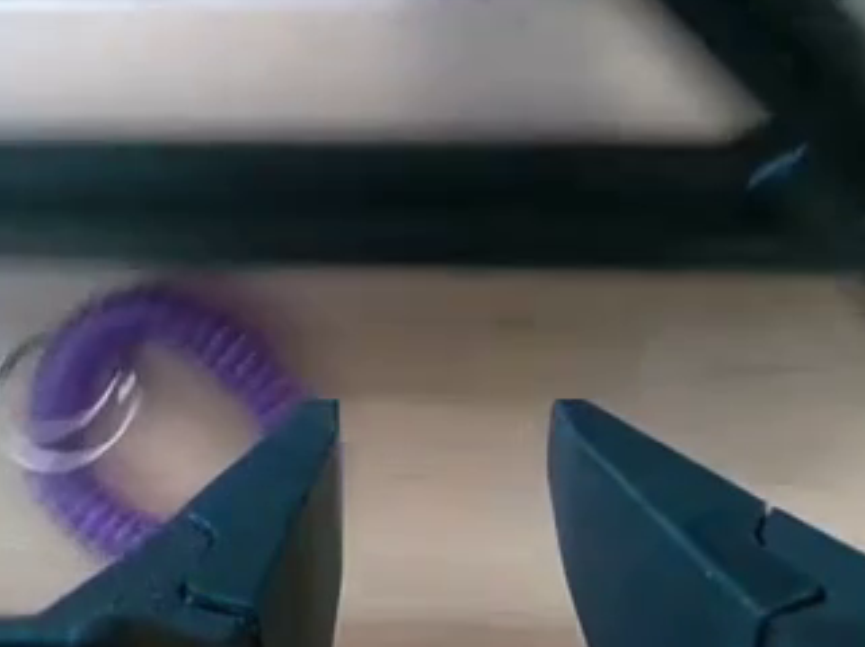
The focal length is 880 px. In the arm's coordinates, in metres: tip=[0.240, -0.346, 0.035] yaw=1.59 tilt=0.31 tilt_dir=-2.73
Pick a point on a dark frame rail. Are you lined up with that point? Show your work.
Dark frame rail: at (305, 200)
Spot straight below the gripper: (468, 375)
Gap right in the picture: about -0.024 m
Gap up in the picture: about 0.028 m
Picture right, in the arm's axes = (cos(yaw), sin(yaw)) = (cos(1.59), sin(1.59)) = (-0.019, 1.000)
Picture up, in the arm's axes = (-sin(yaw), cos(yaw)) = (-1.000, -0.019)
Move = gap right * picture right + gap up * picture up = -0.024 * (-0.019, 1.000) + 0.028 * (-1.000, -0.019) = (-0.028, -0.025) m
New position = tip + move = (0.240, -0.346) + (-0.028, -0.025) = (0.212, -0.371) m
Distance to move = sqrt((-0.028)^2 + (-0.025)^2) = 0.038 m
Lined up (within 0.02 m)? 0.038 >= 0.02, so no
